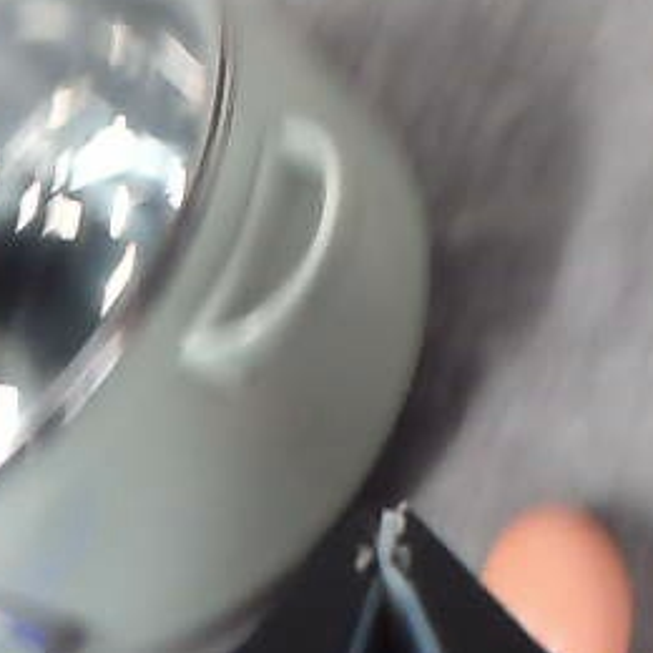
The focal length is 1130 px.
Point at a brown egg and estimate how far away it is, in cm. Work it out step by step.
Pixel: (558, 571)
Edge pixels: (510, 524), (629, 643)
Size in the image = √((629 − 510)² + (643 − 524)²) = 168 px
Actual size ≈ 4.7 cm
Distance from the camera = focal length × actual size / size in the image = 1130 × 4.7 / 168 = 31.6 cm
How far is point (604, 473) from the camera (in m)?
0.355
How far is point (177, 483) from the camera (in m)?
0.321
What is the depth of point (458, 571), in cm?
11.4
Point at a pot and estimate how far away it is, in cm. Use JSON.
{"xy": [46, 352], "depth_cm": 47.4}
